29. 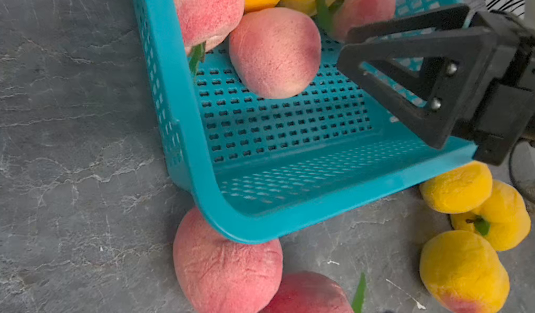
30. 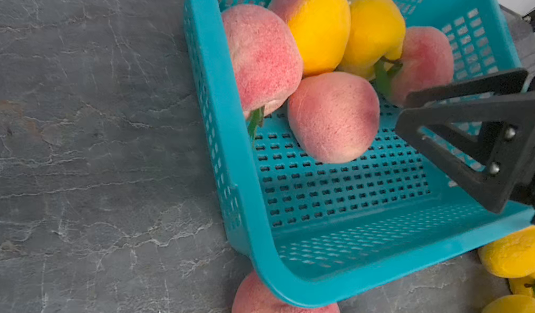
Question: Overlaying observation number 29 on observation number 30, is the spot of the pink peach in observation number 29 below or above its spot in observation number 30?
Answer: above

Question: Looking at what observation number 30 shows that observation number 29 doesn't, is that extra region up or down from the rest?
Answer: up

